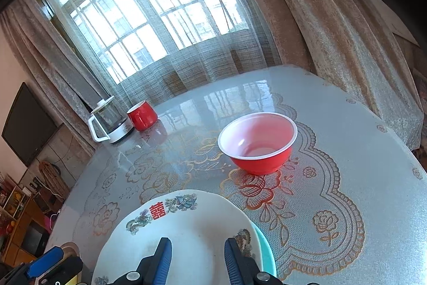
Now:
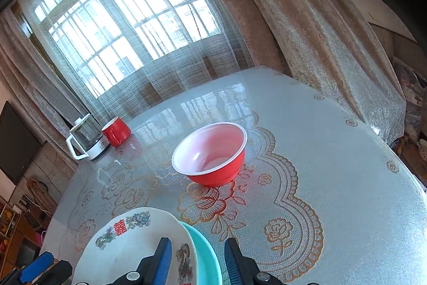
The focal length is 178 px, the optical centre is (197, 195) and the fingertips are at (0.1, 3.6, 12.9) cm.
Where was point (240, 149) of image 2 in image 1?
[293, 139]
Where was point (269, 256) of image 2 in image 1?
[318, 246]
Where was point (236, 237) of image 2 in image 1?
[286, 227]
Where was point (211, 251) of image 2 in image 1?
[264, 239]
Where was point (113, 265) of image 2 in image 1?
[145, 252]
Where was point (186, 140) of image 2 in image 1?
[231, 126]
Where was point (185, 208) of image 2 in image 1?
[229, 195]
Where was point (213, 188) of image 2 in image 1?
[258, 176]
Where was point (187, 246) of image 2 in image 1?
[247, 231]
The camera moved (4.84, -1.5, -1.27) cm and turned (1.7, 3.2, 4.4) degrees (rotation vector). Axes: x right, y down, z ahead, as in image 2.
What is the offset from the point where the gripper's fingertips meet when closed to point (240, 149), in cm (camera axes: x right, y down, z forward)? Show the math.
Match in image 1: (293, 139)
Lens distortion: too large to triangulate
Depth by eye ~ 20.9 cm
Right of the camera ~ 5.3 cm
Down from the camera ~ -5.5 cm
From the fingertips = (right, down, depth) - fingertips = (5.3, -5.5, 20.9) - (0.1, 3.6, 12.9) = (5.2, -9.1, 8.0) cm
Between the fingers? no
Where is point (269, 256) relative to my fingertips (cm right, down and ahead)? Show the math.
Match in image 1: (318, 246)
Lens distortion: too large to triangulate
Depth by eye ~ 17.1 cm
Right of the camera ~ 7.7 cm
Down from the camera ~ 6.5 cm
From the fingertips = (right, down, depth) - fingertips = (7.7, 6.5, 17.1) - (0.1, 3.6, 12.9) = (7.6, 2.9, 4.2) cm
Between the fingers? no
